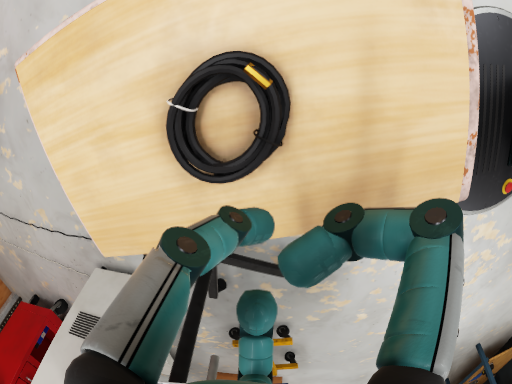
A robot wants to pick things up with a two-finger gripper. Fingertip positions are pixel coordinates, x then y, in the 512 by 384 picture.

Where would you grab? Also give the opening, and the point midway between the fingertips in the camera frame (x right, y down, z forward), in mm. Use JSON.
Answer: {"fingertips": [[178, 51], [224, 120]], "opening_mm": 67, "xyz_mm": [-42, -82, 188]}

